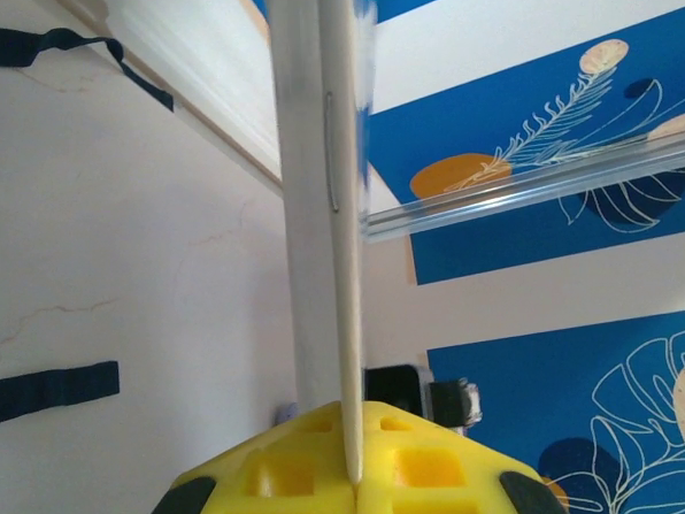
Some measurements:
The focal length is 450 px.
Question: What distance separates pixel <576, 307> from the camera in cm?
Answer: 66.9

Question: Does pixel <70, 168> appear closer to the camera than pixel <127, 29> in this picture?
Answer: yes

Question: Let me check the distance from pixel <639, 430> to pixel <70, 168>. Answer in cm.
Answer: 72.0

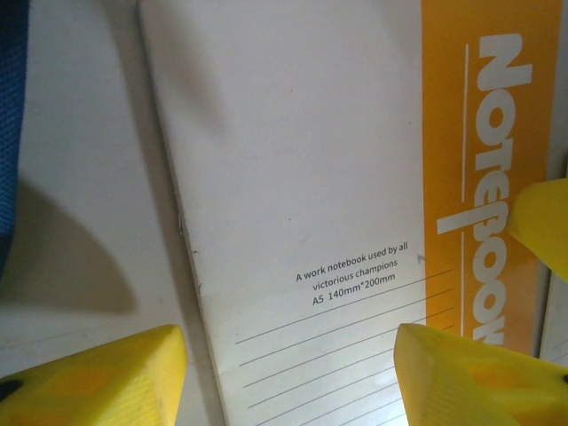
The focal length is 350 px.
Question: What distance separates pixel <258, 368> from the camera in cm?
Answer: 11.0

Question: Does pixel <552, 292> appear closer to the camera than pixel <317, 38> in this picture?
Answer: no

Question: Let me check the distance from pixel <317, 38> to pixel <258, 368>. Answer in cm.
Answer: 9.9

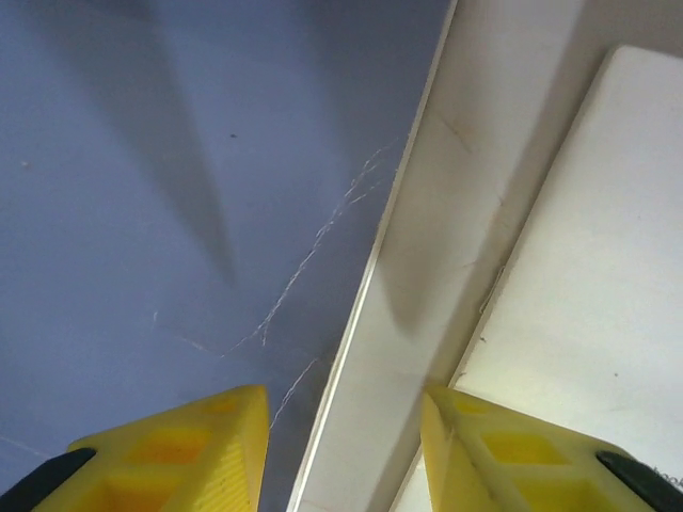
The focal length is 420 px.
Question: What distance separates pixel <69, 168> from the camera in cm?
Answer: 10.3

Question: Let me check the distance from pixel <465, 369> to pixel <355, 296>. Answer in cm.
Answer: 3.0

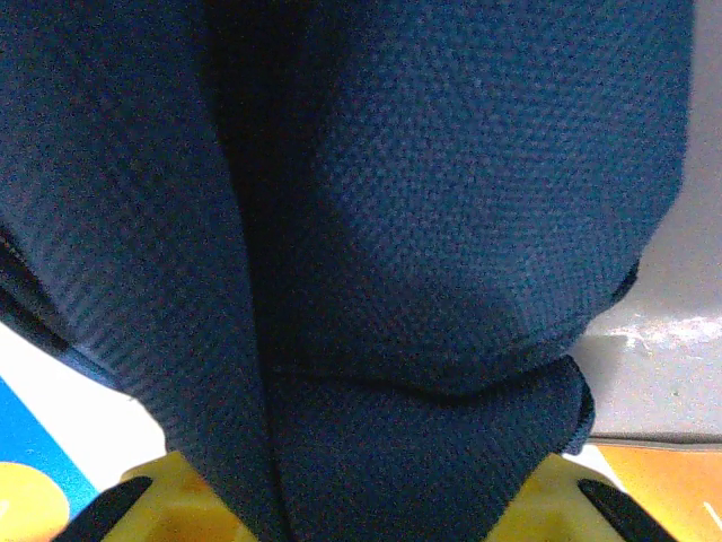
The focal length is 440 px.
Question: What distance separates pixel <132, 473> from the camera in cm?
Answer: 6.5

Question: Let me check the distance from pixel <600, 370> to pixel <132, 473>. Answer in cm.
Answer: 9.2

